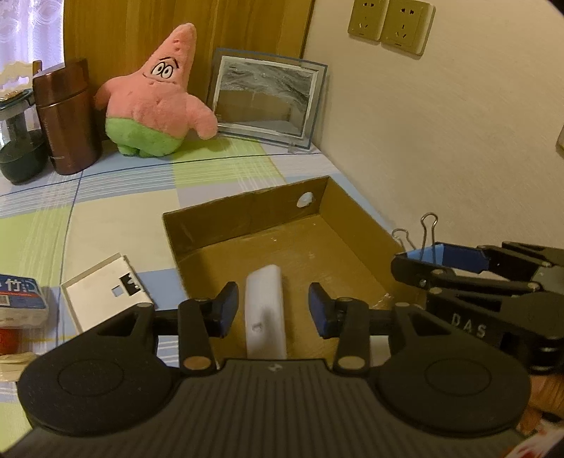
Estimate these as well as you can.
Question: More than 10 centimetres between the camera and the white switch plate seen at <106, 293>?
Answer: yes

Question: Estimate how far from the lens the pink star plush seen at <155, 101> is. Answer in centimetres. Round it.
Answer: 34 centimetres, roughly.

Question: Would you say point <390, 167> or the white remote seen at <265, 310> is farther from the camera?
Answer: My answer is point <390, 167>.

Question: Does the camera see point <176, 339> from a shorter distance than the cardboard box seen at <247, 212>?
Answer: yes

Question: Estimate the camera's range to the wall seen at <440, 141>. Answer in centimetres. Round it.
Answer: Roughly 27 centimetres.

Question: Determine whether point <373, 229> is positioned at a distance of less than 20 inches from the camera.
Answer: yes

